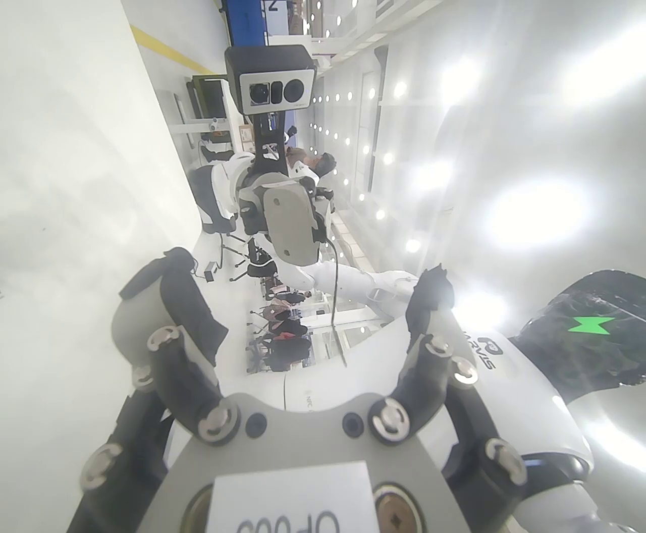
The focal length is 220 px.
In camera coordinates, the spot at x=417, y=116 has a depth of 4.64 metres.
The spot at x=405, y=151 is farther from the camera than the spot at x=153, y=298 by 4.95 metres.
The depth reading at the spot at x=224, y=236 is 3.14 metres.
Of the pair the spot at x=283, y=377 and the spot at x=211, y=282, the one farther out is the spot at x=211, y=282.
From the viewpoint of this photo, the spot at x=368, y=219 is 6.55 metres away.
